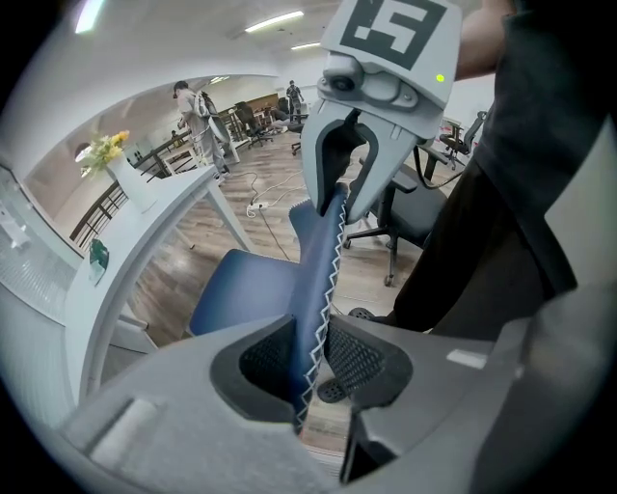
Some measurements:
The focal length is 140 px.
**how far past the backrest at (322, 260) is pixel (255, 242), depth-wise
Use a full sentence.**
Along the depth axis, pixel (255, 242) lies beyond the backrest at (322, 260) by 44.4 inches.

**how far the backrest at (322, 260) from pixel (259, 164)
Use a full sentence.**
distance from the backrest at (322, 260) to pixel (259, 164) is roughly 110.0 inches

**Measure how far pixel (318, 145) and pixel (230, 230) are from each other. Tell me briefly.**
Between pixel (318, 145) and pixel (230, 230), the distance is 28.3 inches.

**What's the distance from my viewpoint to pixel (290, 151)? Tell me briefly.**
From the lens, pixel (290, 151) is about 98.0 inches away.

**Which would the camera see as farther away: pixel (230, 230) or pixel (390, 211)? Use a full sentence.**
Of the pair pixel (230, 230) and pixel (390, 211), the one farther out is pixel (230, 230).

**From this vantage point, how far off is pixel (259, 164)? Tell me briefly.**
The z-distance from the camera to pixel (259, 164) is 92.1 inches.

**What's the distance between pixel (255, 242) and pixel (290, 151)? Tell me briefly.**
The straight-line distance between pixel (255, 242) and pixel (290, 151) is 85.1 inches.

